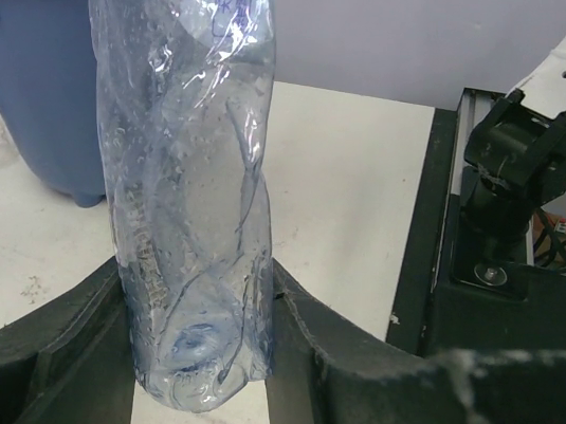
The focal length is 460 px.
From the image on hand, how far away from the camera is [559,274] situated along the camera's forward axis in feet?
1.649

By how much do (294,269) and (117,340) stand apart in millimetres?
389

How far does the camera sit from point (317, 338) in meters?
0.082

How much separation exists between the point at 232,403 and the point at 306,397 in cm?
33.9

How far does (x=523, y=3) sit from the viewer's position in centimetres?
66.8

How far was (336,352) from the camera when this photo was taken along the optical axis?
0.075m

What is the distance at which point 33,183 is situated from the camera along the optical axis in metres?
0.573

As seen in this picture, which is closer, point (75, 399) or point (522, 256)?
point (75, 399)

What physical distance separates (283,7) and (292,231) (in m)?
0.423

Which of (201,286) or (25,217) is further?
(25,217)

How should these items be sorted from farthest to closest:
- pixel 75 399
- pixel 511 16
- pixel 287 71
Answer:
pixel 287 71, pixel 511 16, pixel 75 399

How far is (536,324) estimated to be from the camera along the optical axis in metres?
0.459

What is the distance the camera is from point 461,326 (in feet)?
1.491

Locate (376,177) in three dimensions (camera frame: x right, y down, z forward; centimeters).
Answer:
(11.7, -4.5, 61.5)

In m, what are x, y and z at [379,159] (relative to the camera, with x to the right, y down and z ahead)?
(0.127, -0.071, 0.643)

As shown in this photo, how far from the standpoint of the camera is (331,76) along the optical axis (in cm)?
81.1

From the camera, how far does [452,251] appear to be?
1.692 feet

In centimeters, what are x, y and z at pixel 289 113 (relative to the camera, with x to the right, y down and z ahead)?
(0.7, -15.3, 72.0)

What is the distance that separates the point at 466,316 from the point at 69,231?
435 mm

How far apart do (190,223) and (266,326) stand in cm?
3.5

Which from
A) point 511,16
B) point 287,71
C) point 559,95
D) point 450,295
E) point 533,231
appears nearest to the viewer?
point 559,95
